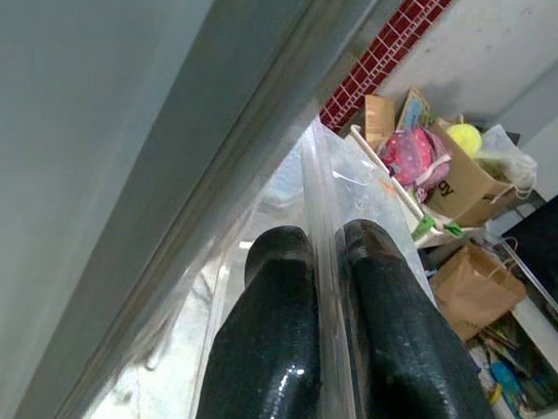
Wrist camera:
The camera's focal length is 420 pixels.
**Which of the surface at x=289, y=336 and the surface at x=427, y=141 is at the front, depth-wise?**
The surface at x=289, y=336

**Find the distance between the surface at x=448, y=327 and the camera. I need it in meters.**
About 0.066 m

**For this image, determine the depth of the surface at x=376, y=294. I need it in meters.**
About 0.068 m

